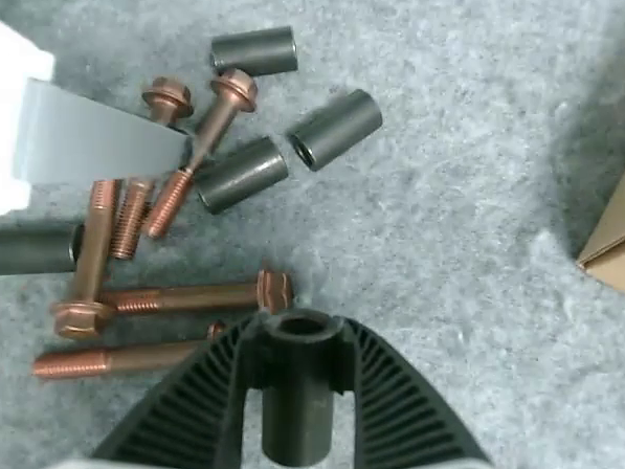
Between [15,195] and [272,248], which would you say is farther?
[272,248]

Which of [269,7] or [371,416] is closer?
[371,416]

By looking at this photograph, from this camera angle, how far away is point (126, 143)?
13.1 centimetres

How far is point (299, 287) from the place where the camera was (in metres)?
0.173

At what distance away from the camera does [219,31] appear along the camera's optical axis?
0.212 m

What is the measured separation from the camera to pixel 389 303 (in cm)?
16.9

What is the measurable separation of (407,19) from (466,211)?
0.307 ft

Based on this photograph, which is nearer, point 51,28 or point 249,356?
point 249,356

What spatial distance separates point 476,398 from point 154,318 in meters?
0.116

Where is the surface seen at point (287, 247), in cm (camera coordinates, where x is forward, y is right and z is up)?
(17.8, -0.9, -0.5)

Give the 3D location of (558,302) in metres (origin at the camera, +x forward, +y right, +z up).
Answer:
(0.167, 0.088, -0.024)

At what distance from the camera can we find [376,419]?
0.292ft

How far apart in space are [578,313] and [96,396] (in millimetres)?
171

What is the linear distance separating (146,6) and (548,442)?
0.239 m

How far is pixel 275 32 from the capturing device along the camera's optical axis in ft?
0.633

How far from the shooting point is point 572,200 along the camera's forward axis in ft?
0.589

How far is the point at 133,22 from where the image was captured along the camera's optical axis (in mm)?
216

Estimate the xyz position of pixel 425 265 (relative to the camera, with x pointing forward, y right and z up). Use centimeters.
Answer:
(17.3, 4.2, -1.1)

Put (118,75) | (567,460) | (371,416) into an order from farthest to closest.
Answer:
(118,75) > (567,460) > (371,416)

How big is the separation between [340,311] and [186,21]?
147 mm

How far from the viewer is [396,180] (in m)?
0.185

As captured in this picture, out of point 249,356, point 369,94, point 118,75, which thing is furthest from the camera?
point 118,75

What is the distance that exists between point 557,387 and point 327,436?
3.42 inches
